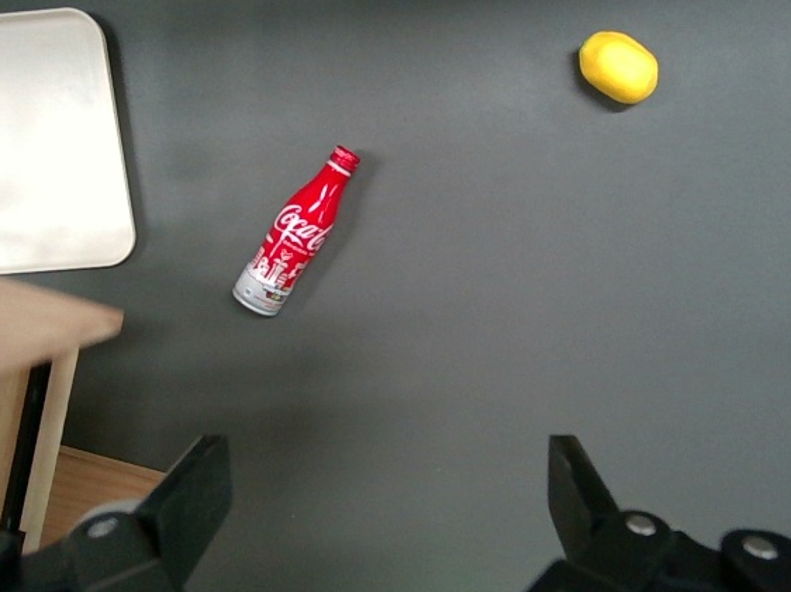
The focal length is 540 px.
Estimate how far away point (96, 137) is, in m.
0.566
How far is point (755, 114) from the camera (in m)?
0.550
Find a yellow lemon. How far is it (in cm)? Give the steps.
Position in the image: (618, 66)
Edge pixels: (582, 43), (654, 90)
Span in the image = √((654 - 582)² + (90 - 43)²) = 86 px
Actual span ≈ 8.3 cm
Depth = focal length × actual span / span in the image = 540 × 8.3 / 86 = 52.1 cm
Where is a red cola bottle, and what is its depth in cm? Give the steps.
Position in the image: (296, 235)
Edge pixels: (249, 310), (350, 151)
Span in the image = √((350 - 249)² + (310 - 151)²) = 188 px
Actual span ≈ 19.2 cm
Depth = focal length × actual span / span in the image = 540 × 19.2 / 188 = 55.1 cm
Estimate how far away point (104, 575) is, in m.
0.082
